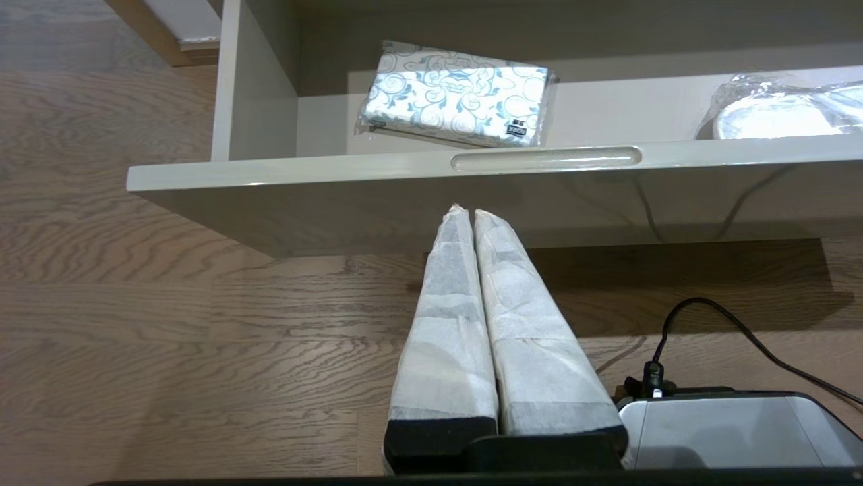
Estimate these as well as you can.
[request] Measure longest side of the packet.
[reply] 198 mm.
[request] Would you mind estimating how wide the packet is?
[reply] 104 mm.
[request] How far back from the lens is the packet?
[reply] 492 mm.
